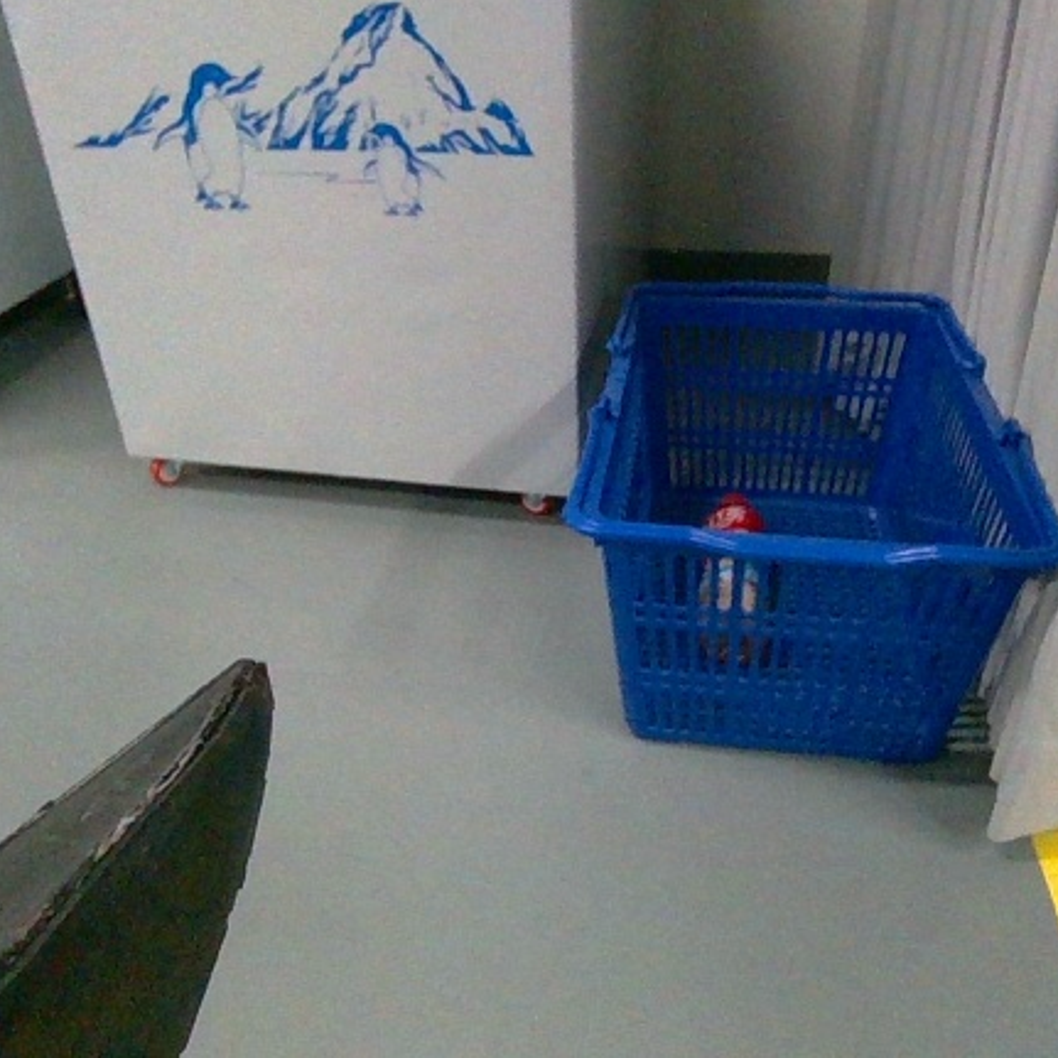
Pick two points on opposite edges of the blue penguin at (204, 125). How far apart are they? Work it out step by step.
Actual size ≈ 11.7 cm
Opposite edges: (199, 202), (209, 62)
Size in the image = √((209 - 199)² + (202 - 62)²) = 140 px
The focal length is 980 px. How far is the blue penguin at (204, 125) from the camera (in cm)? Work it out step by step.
Depth = focal length · actual size / size in the image = 980 · 11.7 / 140 = 81.9 cm
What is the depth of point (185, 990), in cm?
8.4
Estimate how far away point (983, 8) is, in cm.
83.6
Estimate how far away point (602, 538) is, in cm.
64.7
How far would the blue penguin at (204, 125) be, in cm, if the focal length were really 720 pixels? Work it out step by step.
Depth = focal length · actual size / size in the image = 720 · 11.7 / 140 = 60.2 cm
